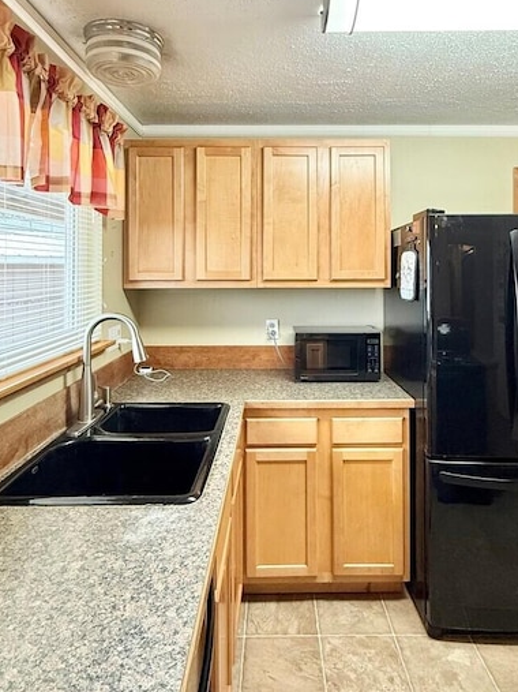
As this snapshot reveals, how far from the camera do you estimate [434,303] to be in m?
2.08

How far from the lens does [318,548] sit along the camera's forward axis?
248 centimetres

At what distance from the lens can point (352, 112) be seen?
2521 millimetres

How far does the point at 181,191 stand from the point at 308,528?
178 centimetres

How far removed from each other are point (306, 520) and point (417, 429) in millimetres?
673

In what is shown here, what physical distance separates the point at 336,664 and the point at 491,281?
1597 mm

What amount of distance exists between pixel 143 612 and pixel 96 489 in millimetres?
998

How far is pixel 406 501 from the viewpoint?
2.43m

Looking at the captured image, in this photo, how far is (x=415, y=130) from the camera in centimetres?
279

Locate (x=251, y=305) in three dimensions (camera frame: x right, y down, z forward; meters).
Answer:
(-0.04, -0.27, 3.02)

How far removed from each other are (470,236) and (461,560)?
1326mm

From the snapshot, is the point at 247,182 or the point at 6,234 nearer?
the point at 6,234

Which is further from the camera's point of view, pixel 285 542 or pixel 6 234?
pixel 285 542

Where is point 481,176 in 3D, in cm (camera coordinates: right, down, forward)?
(133, -102, 285)

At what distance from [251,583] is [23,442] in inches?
52.9

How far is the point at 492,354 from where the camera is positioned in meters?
2.06

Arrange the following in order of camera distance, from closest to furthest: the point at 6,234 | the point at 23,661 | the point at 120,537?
the point at 23,661 → the point at 120,537 → the point at 6,234

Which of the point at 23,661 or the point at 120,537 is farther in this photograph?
the point at 120,537

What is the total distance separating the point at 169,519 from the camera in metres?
1.30

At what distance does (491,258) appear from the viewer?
201 centimetres

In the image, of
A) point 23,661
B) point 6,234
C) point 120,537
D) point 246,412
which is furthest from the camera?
point 246,412

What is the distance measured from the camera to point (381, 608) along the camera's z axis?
8.11 ft

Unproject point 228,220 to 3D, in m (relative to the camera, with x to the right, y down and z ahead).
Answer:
(-0.16, -0.69, 2.64)
